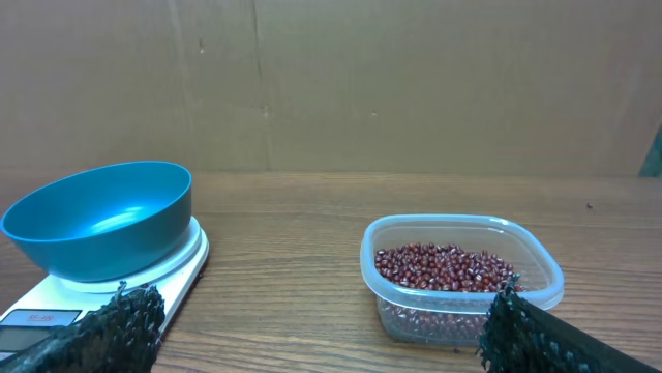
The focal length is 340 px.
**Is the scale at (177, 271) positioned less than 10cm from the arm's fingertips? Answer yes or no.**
no

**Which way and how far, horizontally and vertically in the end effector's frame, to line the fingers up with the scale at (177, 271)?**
left by 15.9cm; down by 15.7cm

